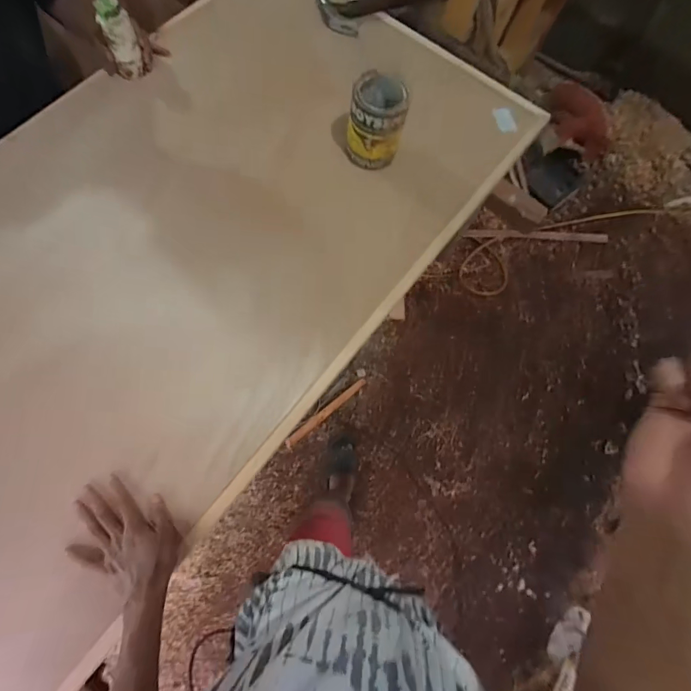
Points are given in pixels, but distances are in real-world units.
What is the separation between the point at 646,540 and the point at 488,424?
4.450 ft

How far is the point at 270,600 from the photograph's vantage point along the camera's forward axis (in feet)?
1.610

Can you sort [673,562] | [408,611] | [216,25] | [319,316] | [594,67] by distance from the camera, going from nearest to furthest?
[673,562] < [408,611] < [319,316] < [216,25] < [594,67]

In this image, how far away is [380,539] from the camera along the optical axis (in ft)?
4.439

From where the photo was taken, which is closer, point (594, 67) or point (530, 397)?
point (530, 397)

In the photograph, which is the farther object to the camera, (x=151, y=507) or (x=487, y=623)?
(x=487, y=623)

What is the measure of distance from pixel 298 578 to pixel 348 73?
3.163ft

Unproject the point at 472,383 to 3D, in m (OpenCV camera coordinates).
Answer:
(0.500, 0.152, 1.591)

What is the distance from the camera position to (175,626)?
121.8 cm

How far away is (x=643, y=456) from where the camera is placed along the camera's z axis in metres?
0.272

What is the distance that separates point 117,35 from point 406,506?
4.923 feet

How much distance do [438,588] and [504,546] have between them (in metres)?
0.282

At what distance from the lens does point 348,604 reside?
0.462 metres

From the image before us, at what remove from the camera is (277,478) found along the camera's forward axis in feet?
4.571

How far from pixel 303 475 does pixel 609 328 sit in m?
1.395

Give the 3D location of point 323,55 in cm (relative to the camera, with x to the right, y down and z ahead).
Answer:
(-5.0, -61.7, 85.6)

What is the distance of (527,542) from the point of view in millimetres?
1407

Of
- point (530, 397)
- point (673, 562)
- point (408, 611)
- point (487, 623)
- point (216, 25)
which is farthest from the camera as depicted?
point (530, 397)

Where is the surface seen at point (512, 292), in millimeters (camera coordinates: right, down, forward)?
(727, -229, 1768)

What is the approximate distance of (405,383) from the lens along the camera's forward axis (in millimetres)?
1579

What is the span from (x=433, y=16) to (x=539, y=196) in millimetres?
932

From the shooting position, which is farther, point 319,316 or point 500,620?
point 500,620

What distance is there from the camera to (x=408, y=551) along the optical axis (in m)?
1.369
